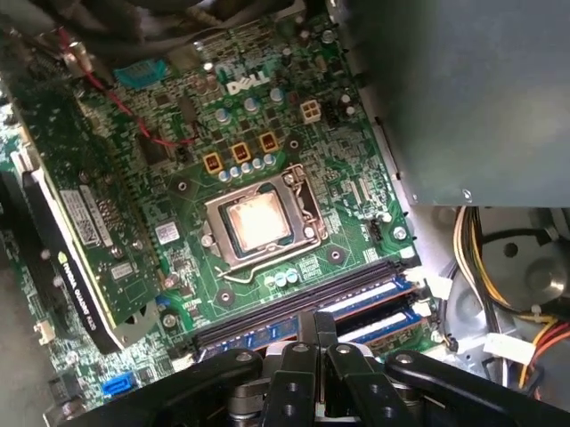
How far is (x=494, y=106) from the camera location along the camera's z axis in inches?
4.71

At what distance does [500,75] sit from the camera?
0.368 ft

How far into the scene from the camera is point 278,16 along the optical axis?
0.688 ft

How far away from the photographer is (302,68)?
0.717ft

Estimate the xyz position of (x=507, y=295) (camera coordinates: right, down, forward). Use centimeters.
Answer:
(15.2, 5.4, 23.9)

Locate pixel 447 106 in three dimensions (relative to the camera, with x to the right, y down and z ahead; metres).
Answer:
(0.069, -0.047, 0.148)

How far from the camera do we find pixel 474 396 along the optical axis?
88mm

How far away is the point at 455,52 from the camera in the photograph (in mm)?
129

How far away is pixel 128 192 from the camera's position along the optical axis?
21.7 cm

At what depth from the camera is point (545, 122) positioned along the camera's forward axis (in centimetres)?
10.2

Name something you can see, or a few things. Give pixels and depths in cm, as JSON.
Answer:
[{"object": "graphics card", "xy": [72, 231], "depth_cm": 14.9}, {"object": "grey power supply", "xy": [472, 89], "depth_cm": 12.8}, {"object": "processor socket", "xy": [259, 218], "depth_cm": 21.7}]

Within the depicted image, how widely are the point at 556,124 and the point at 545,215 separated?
0.172 m

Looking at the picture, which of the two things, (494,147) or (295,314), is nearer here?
(494,147)

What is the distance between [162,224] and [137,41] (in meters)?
0.107

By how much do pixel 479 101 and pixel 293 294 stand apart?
146 mm

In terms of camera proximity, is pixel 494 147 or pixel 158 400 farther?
pixel 494 147

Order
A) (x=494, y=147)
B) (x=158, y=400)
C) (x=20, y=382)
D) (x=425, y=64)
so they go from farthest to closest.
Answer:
(x=20, y=382), (x=425, y=64), (x=494, y=147), (x=158, y=400)

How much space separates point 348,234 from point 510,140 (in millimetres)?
118
